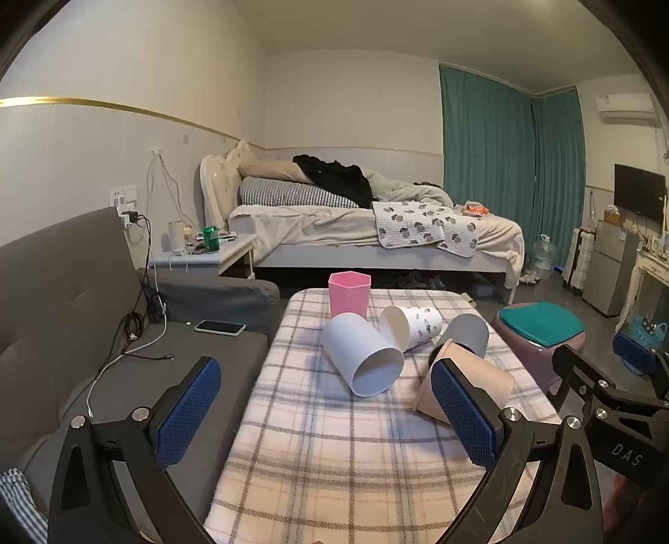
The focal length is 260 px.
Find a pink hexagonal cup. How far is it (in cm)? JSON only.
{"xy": [349, 298], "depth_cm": 36.9}
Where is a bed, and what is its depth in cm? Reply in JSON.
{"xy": [372, 234], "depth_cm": 145.3}
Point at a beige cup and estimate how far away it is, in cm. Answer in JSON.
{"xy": [489, 376], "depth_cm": 20.1}
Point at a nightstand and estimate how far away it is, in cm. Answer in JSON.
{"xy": [209, 255], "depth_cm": 99.7}
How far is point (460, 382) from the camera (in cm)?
7.9
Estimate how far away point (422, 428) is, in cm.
23.4
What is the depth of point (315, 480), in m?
0.184
